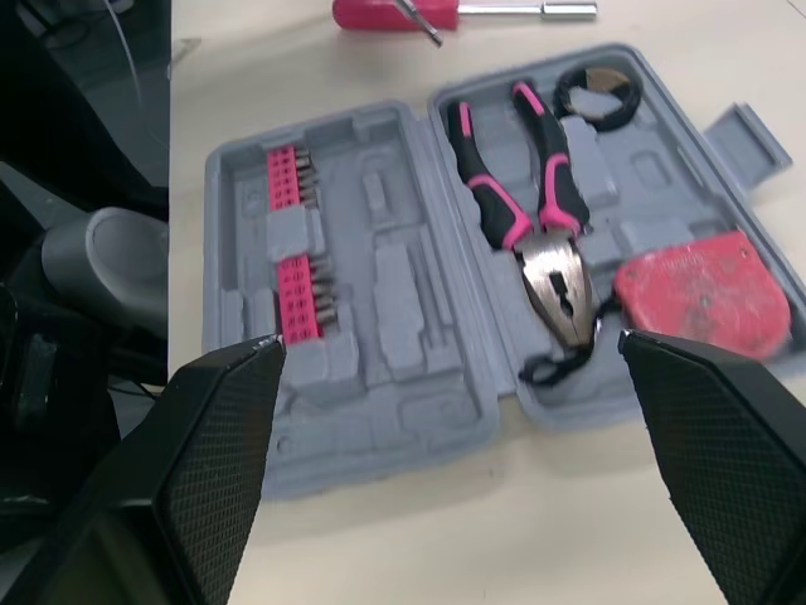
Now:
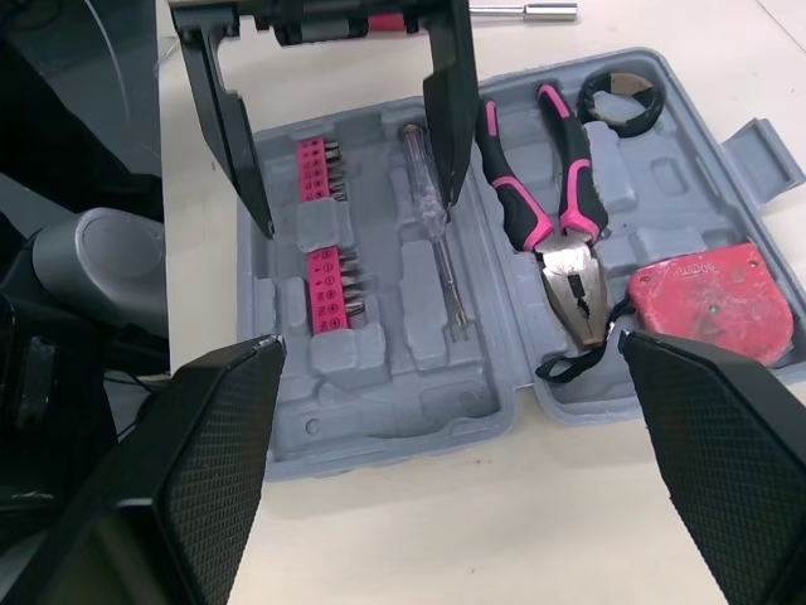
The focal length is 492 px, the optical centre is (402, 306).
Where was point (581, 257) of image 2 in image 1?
[562, 255]
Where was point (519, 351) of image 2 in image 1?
[500, 355]
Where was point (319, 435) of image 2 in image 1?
[290, 454]
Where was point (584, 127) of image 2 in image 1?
[561, 123]
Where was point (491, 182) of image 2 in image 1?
[466, 182]
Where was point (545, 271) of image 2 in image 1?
[526, 270]
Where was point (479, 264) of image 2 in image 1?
[455, 265]
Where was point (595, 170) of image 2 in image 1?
[573, 166]
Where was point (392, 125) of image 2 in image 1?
[364, 130]
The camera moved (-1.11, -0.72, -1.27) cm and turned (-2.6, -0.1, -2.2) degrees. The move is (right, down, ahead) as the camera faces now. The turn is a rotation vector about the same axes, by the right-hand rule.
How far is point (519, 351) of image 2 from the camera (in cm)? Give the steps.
Match in image 1: (500, 355)
Lens distortion: small
With the camera's turn undone = (500, 355) rotated by (2.6, 0.1, 2.2) degrees = (499, 336)
Disparity in x = 499 - 519 = -20 px
Pixels from centre = 499 - 402 = 97 px
Depth = (focal length * move right - pixels from centre * move ahead) / disparity = (492 * (-1.11) - 97 * (-1.27)) / (-20) = (-546.12 - (-123.19)) / (-20) = -422.93 / (-20) = 21.1 cm
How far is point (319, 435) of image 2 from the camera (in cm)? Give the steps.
Match in image 1: (290, 454)
Lens distortion: small
With the camera's turn undone = (290, 454) rotated by (2.6, 0.1, 2.2) degrees = (287, 426)
Disparity in x = 287 - 319 = -32 px
Pixels from centre = 287 - 402 = -115 px
Depth = (focal length * move right - pixels from centre * move ahead) / disparity = (492 * (-1.11) - (-115) * (-1.27)) / (-32) = (-546.12 - 146.05) / (-32) = -692.17 / (-32) = 21.6 cm
